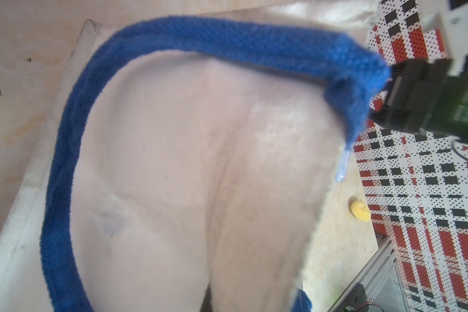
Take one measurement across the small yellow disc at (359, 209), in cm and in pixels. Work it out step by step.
Actual size ≈ 6.5 cm
Edge pixels: (350, 205), (370, 215)
Size in pixels = √((370 - 350)² + (215 - 205)²) = 22 px
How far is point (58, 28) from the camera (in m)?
0.260
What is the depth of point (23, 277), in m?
0.220
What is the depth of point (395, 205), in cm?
59.3
